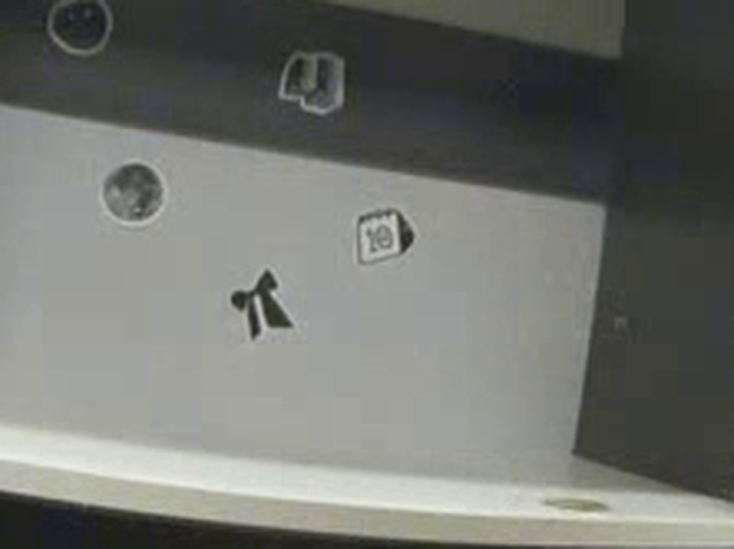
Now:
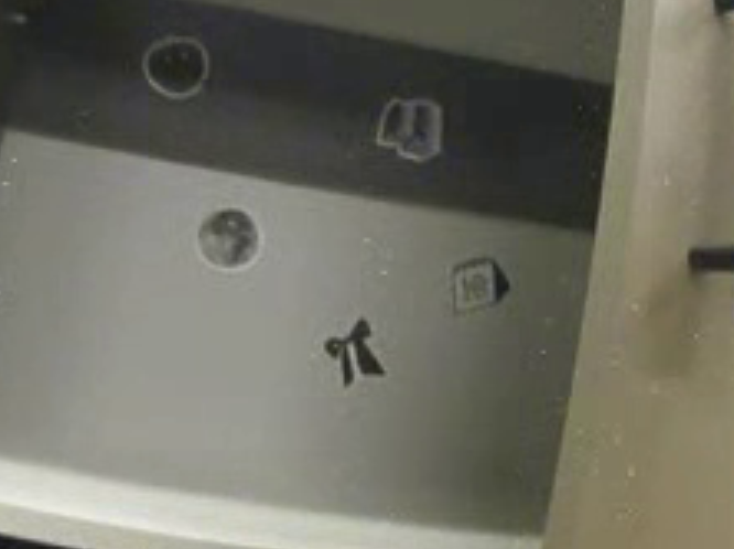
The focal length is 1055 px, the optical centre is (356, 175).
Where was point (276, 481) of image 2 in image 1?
[188, 426]
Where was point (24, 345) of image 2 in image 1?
out of view
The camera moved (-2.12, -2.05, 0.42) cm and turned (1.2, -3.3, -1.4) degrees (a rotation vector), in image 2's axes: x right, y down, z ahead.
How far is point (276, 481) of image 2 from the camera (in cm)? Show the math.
Same point in image 1: (188, 426)
Lens distortion: too large to triangulate
Depth by eye ≈ 64.9 cm
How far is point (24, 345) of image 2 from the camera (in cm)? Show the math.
Same point in image 1: out of view, so can't triangulate
Depth by eye ≈ 64.4 cm
